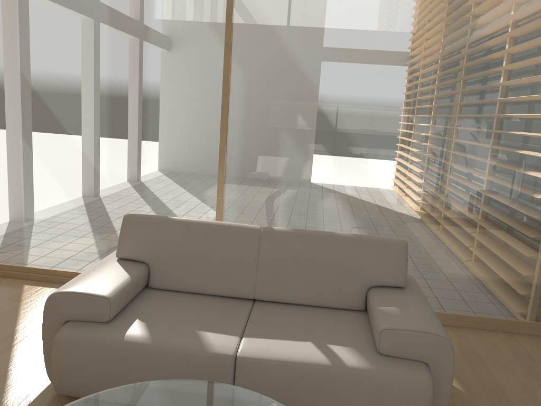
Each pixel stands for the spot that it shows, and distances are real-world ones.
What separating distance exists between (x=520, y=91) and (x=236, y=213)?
2.24 metres

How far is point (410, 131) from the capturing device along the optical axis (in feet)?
11.3

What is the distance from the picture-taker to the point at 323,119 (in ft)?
11.4

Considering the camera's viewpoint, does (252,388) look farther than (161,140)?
No

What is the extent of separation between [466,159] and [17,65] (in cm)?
352

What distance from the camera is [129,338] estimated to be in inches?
89.5

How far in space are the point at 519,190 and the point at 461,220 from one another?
17.9 inches

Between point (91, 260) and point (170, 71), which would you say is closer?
point (170, 71)

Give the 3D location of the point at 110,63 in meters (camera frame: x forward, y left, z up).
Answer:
(3.60, 1.23, 1.07)

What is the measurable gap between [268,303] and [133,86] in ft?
6.57

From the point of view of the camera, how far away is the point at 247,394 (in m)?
1.97

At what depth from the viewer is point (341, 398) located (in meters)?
2.16

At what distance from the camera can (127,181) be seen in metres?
3.76

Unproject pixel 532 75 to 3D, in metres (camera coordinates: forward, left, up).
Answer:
(3.28, -1.84, 0.89)

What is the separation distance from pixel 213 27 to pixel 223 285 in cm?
192

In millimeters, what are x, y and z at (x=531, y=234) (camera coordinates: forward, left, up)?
(3479, -1940, -233)

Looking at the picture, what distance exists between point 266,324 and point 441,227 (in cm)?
174

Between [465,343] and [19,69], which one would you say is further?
[19,69]

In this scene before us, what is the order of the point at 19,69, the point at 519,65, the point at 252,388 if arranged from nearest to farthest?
the point at 252,388, the point at 519,65, the point at 19,69

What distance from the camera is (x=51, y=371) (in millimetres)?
2467

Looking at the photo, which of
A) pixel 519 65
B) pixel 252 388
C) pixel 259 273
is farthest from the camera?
pixel 519 65

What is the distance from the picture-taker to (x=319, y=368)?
2.17m

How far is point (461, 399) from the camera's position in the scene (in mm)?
2688
